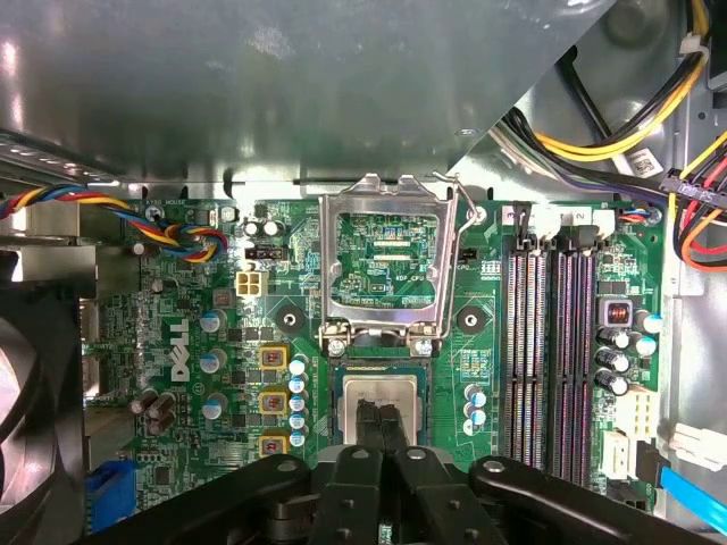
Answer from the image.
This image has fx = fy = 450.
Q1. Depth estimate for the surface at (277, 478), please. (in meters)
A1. approximately 0.103 m

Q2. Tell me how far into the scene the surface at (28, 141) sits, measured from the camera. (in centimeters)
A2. approximately 12.4 cm

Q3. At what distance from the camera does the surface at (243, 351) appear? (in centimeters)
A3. approximately 18.7 cm

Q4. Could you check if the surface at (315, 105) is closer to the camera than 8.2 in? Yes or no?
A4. yes

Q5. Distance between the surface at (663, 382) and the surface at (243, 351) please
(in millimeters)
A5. approximately 182 mm

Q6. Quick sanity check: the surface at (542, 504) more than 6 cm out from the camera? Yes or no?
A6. yes

